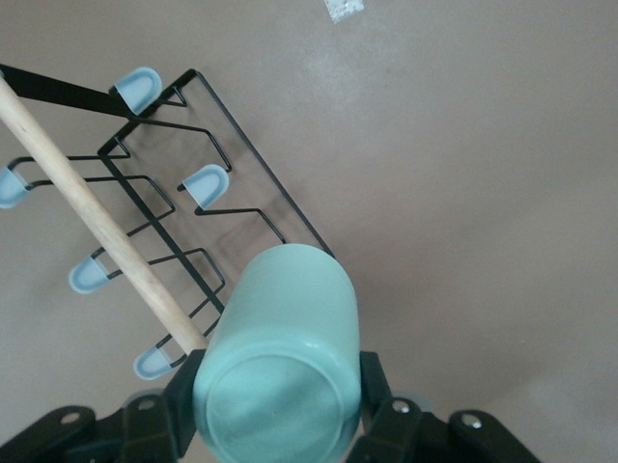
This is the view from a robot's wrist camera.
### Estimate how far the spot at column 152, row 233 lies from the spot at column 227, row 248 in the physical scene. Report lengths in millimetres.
82

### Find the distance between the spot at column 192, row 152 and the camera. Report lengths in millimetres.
370

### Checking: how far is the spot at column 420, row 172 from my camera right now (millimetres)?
349

